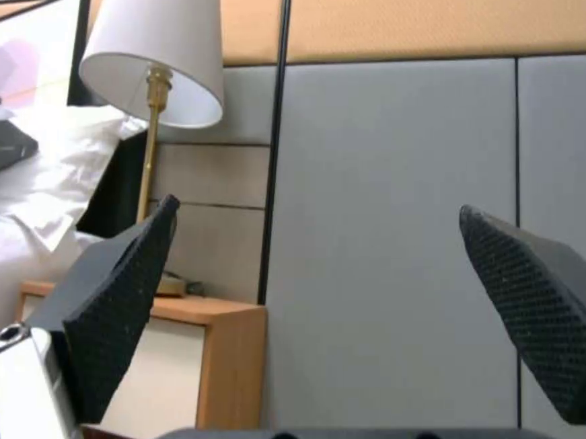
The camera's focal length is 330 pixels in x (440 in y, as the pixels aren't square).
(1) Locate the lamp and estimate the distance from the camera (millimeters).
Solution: [156, 58], 593 mm
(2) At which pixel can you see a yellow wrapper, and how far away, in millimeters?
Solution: yellow wrapper not found
